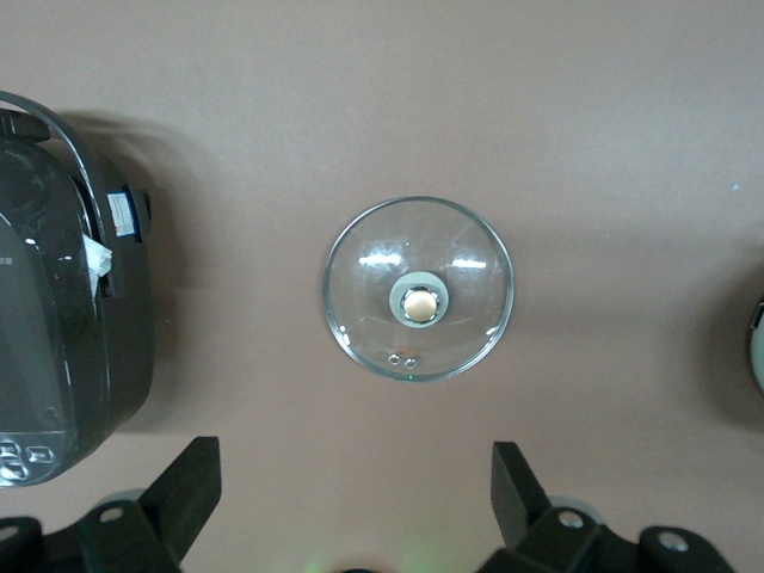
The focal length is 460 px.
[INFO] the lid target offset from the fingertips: Right: 4.6 cm, up: 1.4 cm, forward: 37.2 cm.
